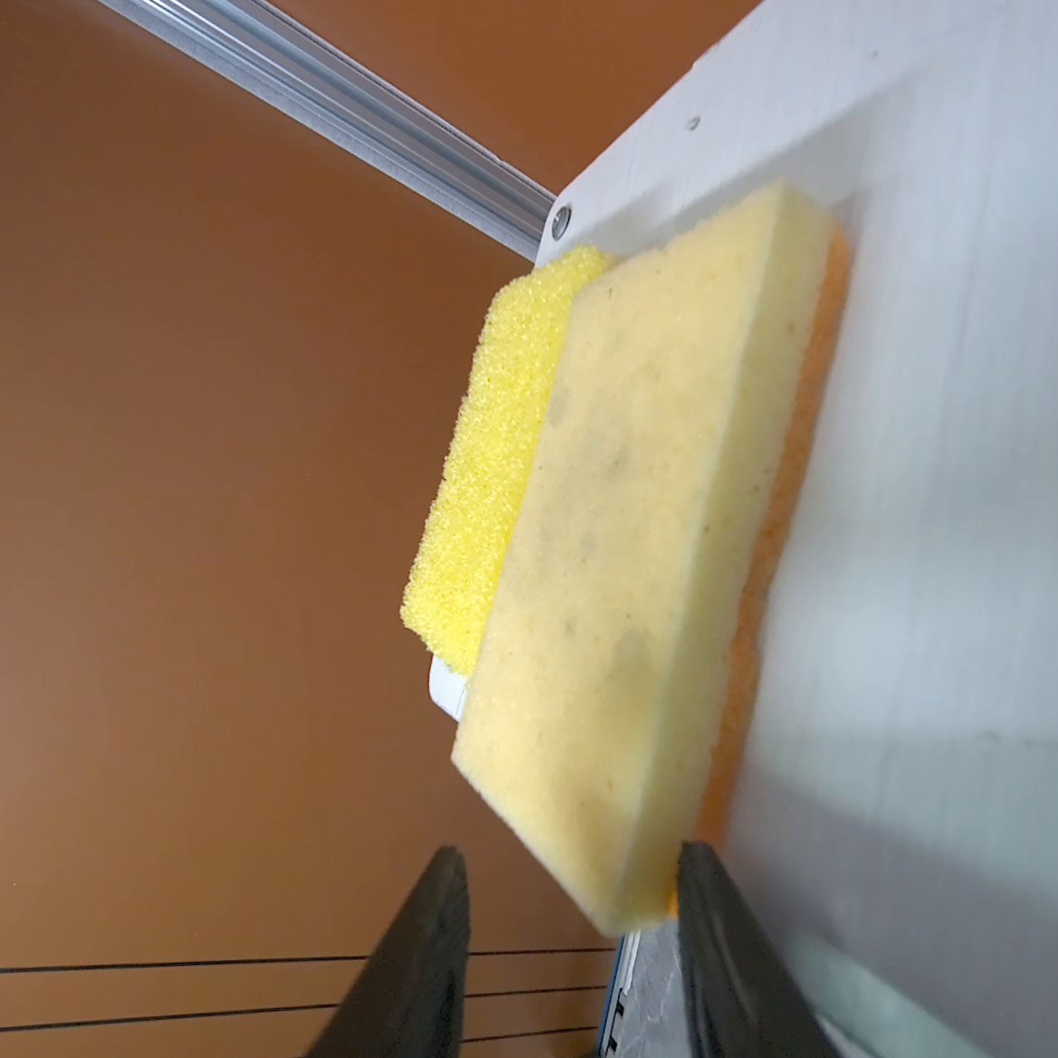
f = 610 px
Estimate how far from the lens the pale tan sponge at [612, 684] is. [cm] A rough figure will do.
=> About 11 cm.
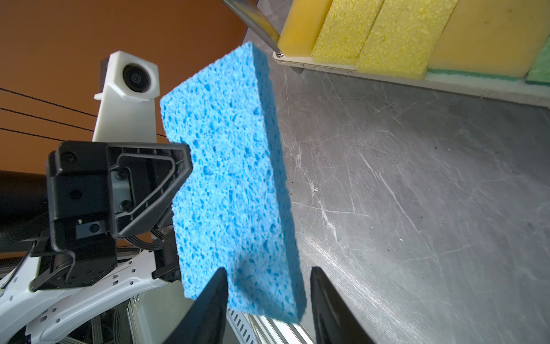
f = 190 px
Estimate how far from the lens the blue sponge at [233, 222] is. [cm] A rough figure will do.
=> About 10 cm.
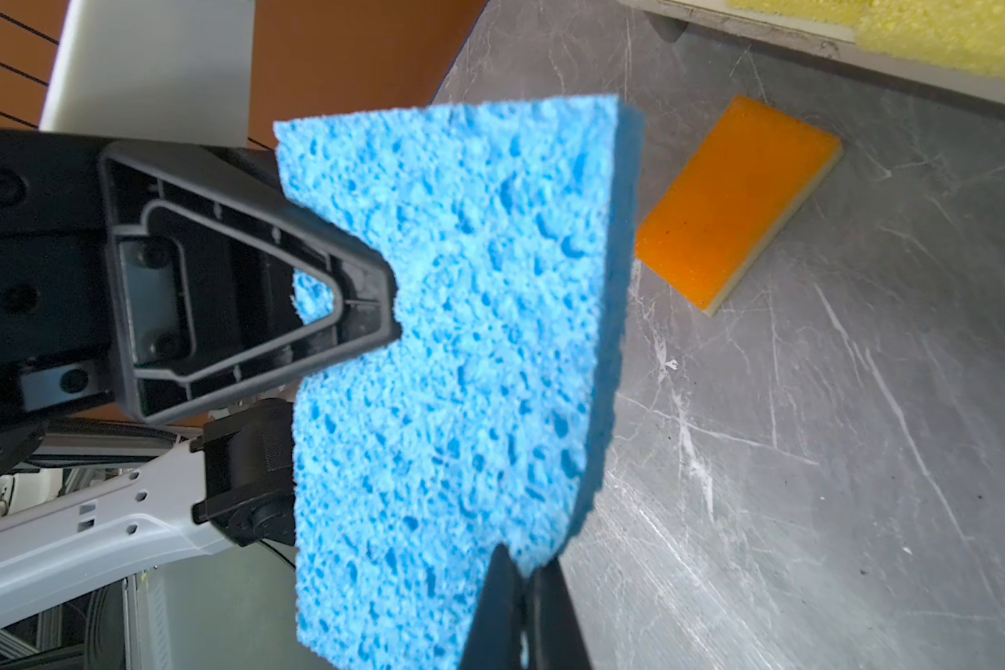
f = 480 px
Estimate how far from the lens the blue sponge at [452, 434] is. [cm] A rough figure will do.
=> About 9 cm.
